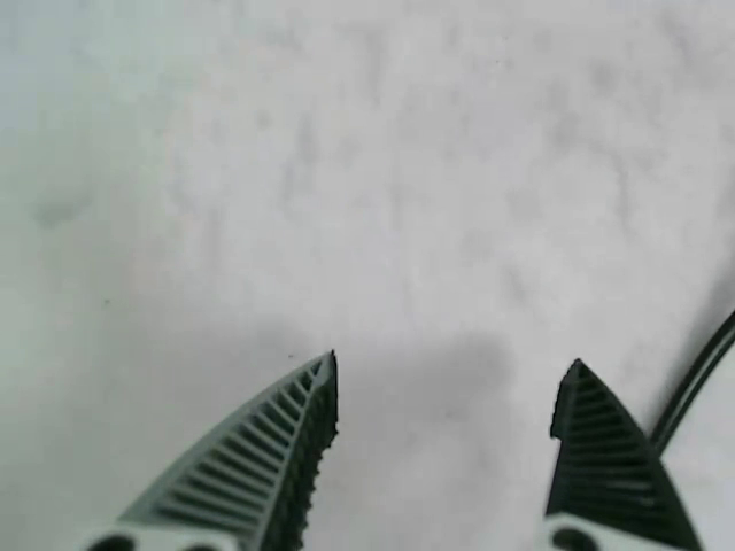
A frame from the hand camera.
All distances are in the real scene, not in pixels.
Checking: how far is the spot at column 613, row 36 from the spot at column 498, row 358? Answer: 8.7 centimeters
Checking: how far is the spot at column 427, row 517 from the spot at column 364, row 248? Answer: 6.7 centimeters
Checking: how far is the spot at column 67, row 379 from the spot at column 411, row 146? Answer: 10.7 centimeters
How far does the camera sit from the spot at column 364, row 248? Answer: 13.3 centimeters
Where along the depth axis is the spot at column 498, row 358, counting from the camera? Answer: 12.8 centimeters
